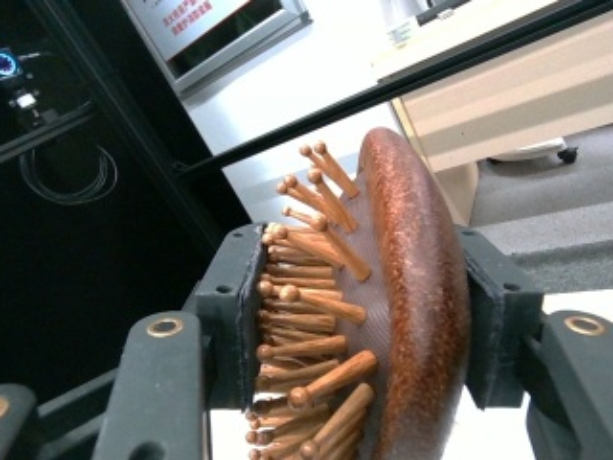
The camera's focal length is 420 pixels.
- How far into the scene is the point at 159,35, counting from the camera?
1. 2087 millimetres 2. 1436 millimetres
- 2.
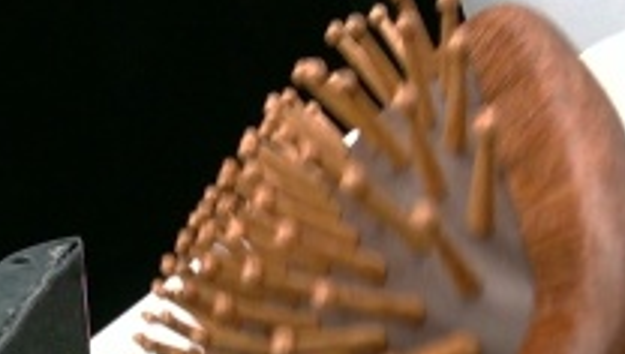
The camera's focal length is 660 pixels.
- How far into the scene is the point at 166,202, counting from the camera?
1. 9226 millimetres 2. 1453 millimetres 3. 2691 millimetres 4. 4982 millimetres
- 2.
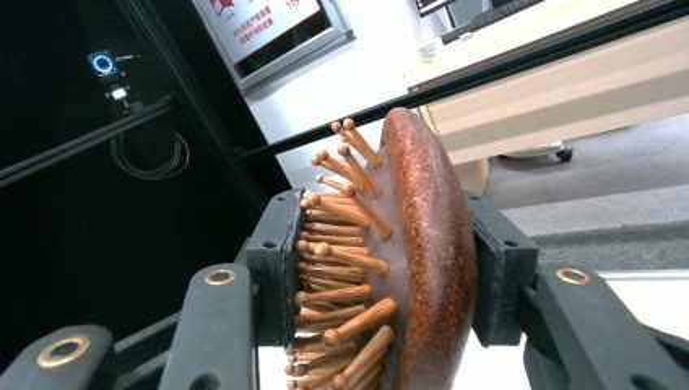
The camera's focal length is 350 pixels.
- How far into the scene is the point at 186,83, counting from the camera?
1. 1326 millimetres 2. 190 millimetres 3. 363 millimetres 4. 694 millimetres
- 1.
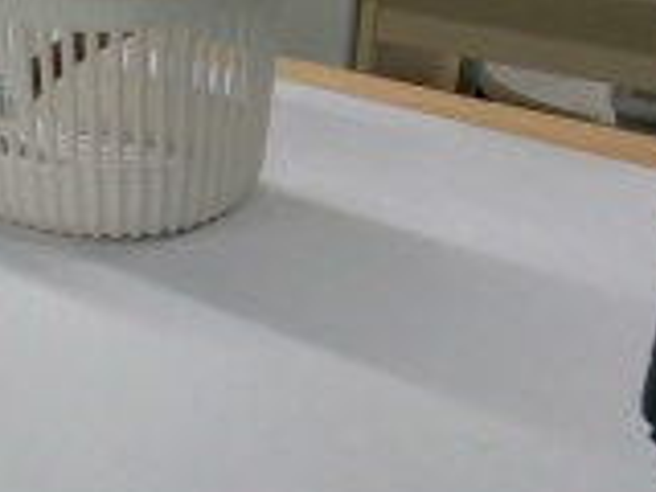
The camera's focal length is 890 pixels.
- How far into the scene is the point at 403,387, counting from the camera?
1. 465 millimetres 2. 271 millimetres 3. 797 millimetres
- 2.
